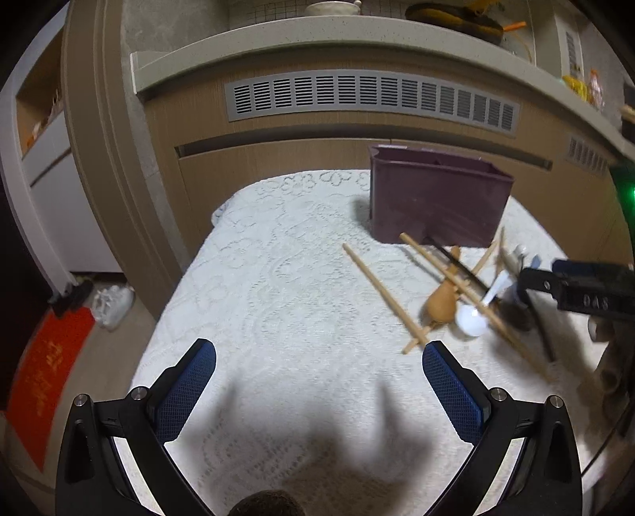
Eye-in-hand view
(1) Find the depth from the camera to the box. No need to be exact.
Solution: 24cm
